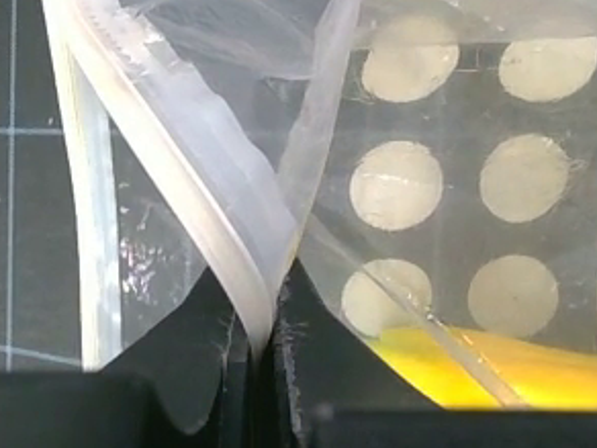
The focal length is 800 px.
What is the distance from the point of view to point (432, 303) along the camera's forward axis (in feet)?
0.945

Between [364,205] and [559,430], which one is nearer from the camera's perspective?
[559,430]

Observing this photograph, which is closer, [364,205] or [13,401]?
[13,401]

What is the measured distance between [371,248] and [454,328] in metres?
0.041

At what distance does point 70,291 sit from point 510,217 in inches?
8.12

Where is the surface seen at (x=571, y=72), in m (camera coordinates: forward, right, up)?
(0.277, 0.094, 0.053)

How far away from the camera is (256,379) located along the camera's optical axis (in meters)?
0.088

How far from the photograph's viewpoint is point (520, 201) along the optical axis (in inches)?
11.24

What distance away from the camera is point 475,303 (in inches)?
11.19

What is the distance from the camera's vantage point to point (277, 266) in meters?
0.121

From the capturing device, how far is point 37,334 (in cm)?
38.8

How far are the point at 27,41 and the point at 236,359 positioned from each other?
329 mm

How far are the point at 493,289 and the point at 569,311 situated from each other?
2.6cm

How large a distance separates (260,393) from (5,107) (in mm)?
339

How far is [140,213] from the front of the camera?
1.142 ft

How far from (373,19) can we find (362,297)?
104mm

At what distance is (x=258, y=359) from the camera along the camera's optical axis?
0.092 m

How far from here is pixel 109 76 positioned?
5.42 inches

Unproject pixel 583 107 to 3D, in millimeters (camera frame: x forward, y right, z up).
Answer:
(276, 98, 40)

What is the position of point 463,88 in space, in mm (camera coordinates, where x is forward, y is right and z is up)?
(292, 60, 50)
